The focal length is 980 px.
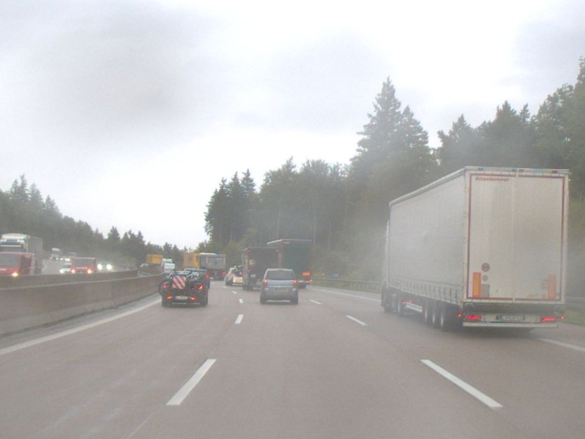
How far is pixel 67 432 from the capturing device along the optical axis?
9.57 meters

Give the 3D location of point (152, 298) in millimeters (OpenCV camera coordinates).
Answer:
(-5472, 2948, 38678)

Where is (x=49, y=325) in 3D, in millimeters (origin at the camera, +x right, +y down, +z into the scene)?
(-6564, 2758, 26916)

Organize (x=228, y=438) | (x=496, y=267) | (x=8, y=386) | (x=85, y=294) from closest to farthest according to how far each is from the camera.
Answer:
(x=228, y=438)
(x=8, y=386)
(x=496, y=267)
(x=85, y=294)

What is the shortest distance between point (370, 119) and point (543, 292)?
5.59 m

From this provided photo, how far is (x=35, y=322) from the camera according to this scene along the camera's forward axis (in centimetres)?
2547

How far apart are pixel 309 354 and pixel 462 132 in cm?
714

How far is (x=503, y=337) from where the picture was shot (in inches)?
892

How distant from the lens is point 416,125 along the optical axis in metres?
22.9

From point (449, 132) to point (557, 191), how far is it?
9.35ft

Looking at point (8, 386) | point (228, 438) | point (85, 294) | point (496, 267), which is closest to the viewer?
point (228, 438)

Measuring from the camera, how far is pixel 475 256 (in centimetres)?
2272

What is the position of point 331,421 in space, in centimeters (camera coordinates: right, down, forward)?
(40, 201, 1020)

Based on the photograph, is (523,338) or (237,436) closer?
(237,436)

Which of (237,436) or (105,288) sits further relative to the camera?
(105,288)

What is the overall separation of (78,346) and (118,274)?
18349 mm

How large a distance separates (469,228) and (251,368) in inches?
343

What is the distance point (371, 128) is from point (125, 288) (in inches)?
714

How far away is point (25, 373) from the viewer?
14950 millimetres

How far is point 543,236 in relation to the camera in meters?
22.8

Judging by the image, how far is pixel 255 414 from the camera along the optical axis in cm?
1071

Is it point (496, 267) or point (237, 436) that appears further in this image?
point (496, 267)

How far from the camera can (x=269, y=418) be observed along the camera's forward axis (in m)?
10.3
